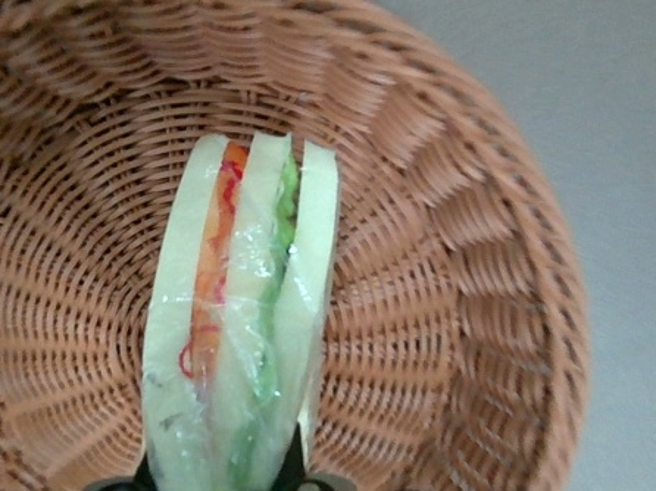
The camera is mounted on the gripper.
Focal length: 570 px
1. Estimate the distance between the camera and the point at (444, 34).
Somewhere near 0.230 m.
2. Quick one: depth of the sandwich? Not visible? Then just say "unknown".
Somewhere near 0.144 m.
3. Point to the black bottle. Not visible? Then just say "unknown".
unknown
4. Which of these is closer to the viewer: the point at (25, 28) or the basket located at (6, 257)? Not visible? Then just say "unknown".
Looks like the point at (25, 28).
